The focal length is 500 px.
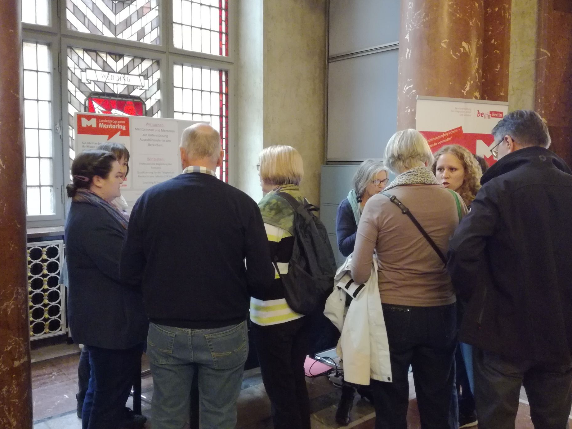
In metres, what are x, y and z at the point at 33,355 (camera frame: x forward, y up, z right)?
(4.18, -1.15, -2.06)

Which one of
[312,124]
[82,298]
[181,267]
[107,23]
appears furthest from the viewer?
[312,124]

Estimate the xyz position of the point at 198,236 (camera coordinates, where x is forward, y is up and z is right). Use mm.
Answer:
(1779, -78, -306)

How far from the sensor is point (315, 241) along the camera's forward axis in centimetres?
223

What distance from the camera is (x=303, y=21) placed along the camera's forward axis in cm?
605

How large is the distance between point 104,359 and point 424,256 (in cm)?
136

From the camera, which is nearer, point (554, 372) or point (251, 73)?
point (554, 372)

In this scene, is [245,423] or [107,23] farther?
[107,23]

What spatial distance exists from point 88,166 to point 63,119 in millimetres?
2842

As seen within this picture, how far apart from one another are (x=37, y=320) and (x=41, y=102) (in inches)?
77.0

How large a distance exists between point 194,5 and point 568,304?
5068 mm

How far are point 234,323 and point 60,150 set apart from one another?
350cm

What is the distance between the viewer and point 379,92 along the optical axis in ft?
18.7

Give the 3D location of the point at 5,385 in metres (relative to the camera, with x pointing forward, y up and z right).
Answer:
(2.10, -0.70, -1.15)

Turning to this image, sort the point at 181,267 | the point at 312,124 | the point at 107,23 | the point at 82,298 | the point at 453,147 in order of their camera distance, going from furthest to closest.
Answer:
the point at 312,124 → the point at 107,23 → the point at 453,147 → the point at 82,298 → the point at 181,267

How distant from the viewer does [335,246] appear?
6.03m

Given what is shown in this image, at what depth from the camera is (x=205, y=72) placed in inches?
229

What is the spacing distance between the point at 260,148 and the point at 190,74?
1.14m

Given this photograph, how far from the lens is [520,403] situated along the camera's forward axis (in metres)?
3.25

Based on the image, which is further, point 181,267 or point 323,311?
point 323,311

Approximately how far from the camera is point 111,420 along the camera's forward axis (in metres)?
2.08

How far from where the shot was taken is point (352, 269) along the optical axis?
6.84ft

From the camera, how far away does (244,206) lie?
184cm
